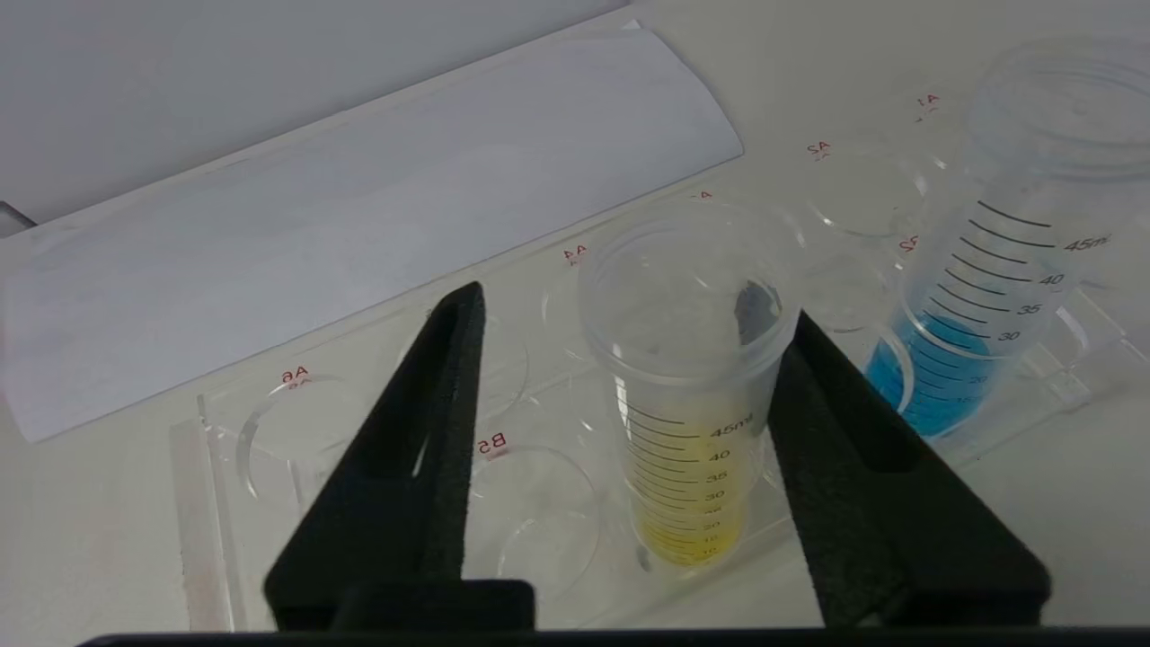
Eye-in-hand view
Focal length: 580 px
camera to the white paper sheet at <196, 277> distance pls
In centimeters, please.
23.9cm
